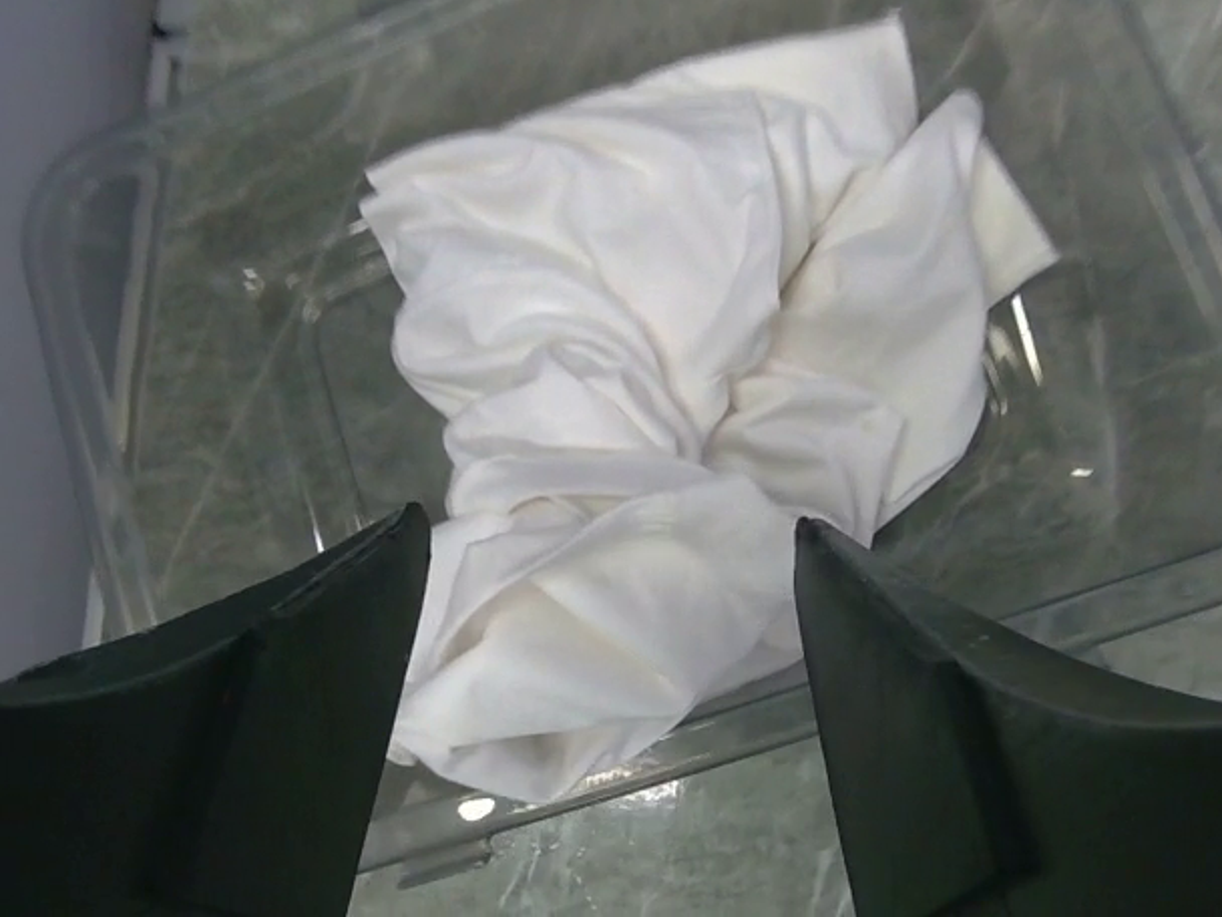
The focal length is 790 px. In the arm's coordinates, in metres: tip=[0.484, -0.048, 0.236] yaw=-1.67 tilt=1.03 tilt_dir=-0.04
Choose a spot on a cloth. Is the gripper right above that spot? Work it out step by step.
Cloth: at (698, 288)
Where the gripper would land: (654, 540)
Error right in the image ≈ 0.010 m
Error up in the image ≈ 0.102 m
Image right, in the arm's axes = (cos(yaw), sin(yaw)) = (cos(-1.67), sin(-1.67)) = (-0.099, -0.995)
Image up, in the arm's axes = (-sin(yaw), cos(yaw)) = (0.995, -0.099)
Move = error right × image right + error up × image up = 0.010 × (-0.099, -0.995) + 0.102 × (0.995, -0.099) = (0.100, -0.020) m
New position = tip + move = (0.484, -0.048) + (0.100, -0.020) = (0.584, -0.068) m
Length of the move = √(0.100² + (-0.020)²) = 0.102 m
Lined up (within 0.02 m)? 0.102 ≥ 0.02, so no
